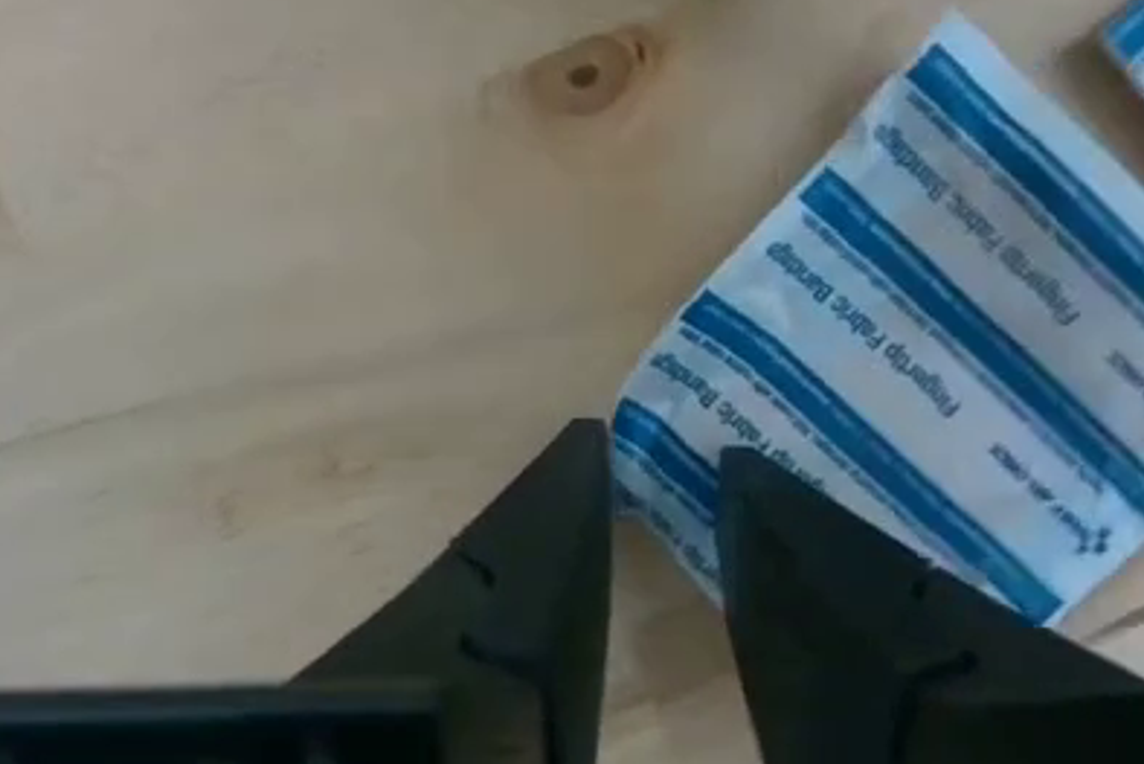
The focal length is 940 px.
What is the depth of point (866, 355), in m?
0.10
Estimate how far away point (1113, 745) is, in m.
0.04
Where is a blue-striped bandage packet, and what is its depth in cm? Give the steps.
Pixel: (971, 338)
Opposite edges: (758, 228), (1113, 568)
Size in pixels = sqrt((1113 - 758)^2 + (568 - 228)^2) = 492 px
Physical size ≈ 5.6 cm
Depth = focal length * physical size / size in pixels = 940 * 5.6 / 492 = 10.7 cm
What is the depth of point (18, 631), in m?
0.12
